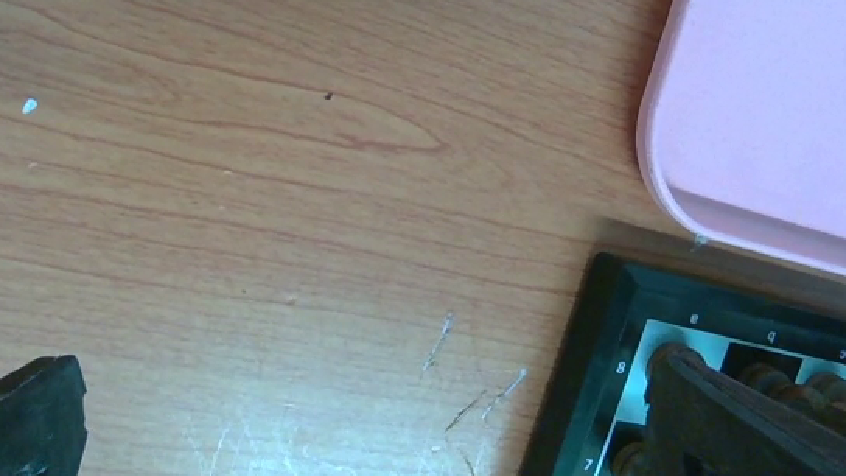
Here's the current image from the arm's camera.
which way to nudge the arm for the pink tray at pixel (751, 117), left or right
Right for the pink tray at pixel (751, 117).
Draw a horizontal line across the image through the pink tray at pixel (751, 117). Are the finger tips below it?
Yes.
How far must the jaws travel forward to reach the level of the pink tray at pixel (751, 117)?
About 11.5 cm, forward only.
